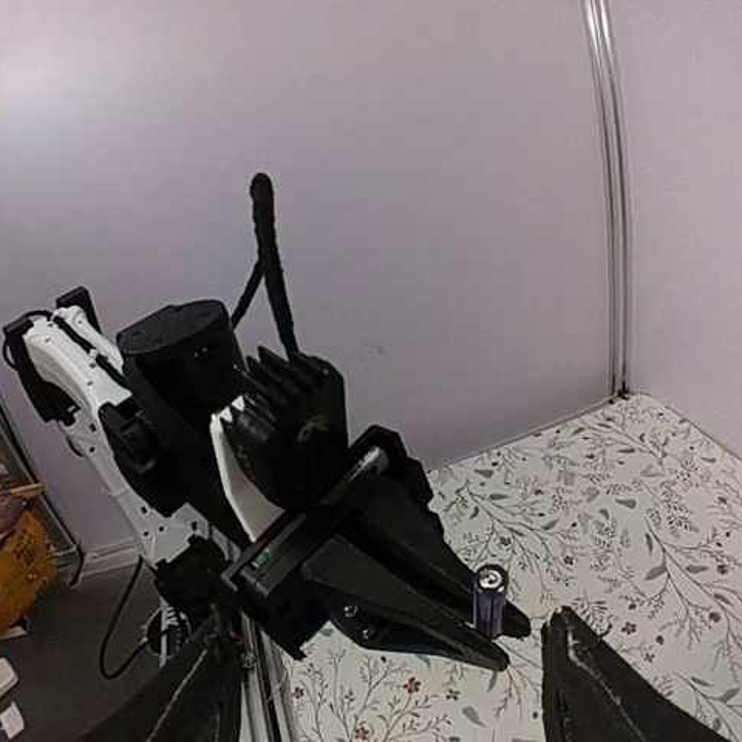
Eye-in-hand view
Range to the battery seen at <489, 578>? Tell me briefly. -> 15.0cm, roughly.
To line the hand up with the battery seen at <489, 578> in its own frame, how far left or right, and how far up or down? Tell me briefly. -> You'd move 3.1cm to the right and 3.5cm down.
